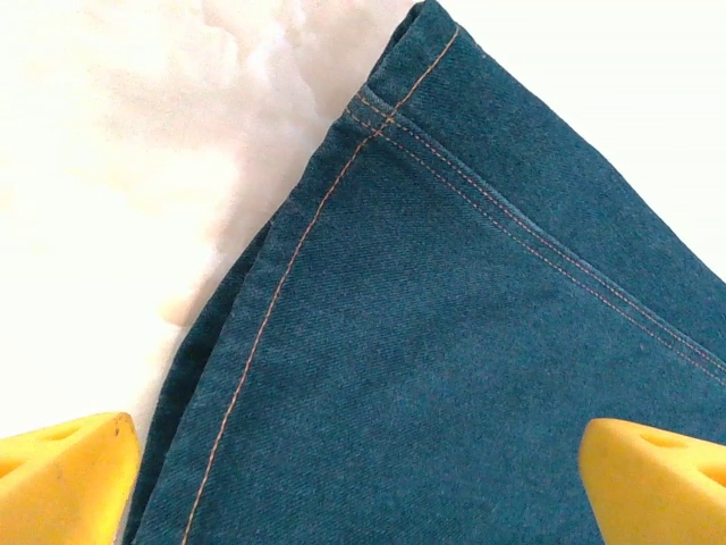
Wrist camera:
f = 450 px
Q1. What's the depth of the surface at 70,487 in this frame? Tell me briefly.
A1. I'd say 2.9 inches.

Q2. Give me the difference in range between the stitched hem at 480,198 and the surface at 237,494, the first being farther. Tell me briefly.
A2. Close to 1.3 inches.

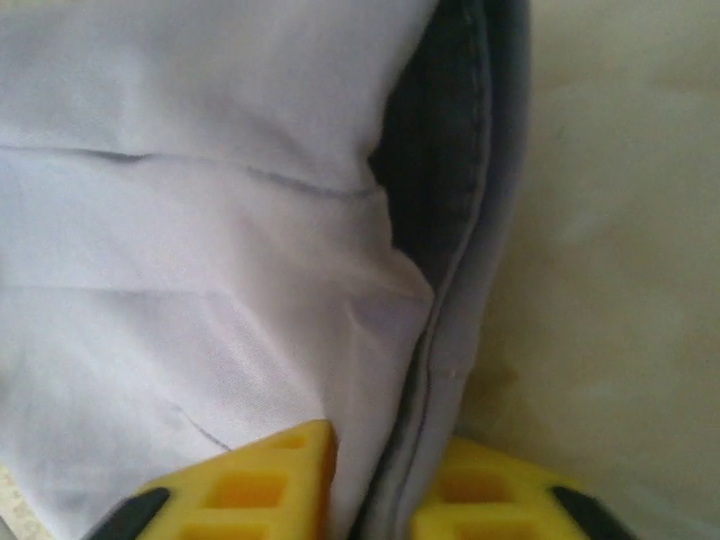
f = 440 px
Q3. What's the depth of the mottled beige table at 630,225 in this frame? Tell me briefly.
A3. I'd say 2.4 inches.

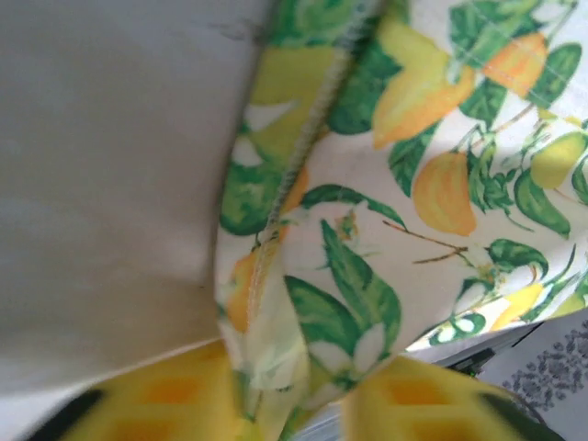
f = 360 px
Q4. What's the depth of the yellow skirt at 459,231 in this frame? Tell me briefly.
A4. I'd say 3.4 inches.

